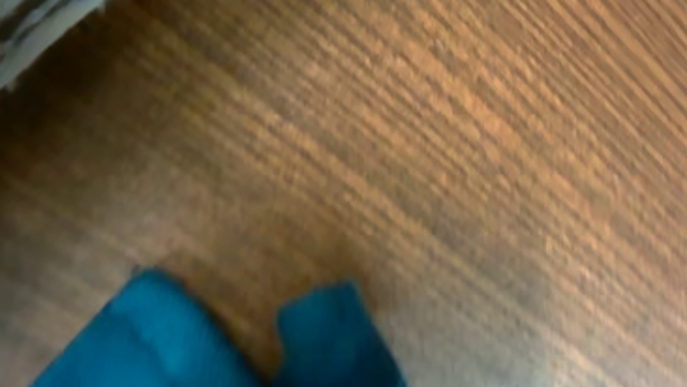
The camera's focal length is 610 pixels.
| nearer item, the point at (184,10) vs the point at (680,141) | The point at (184,10). |
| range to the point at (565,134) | 12.7cm. |
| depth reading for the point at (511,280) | 12.6cm. |
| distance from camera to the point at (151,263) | 10.6cm. |
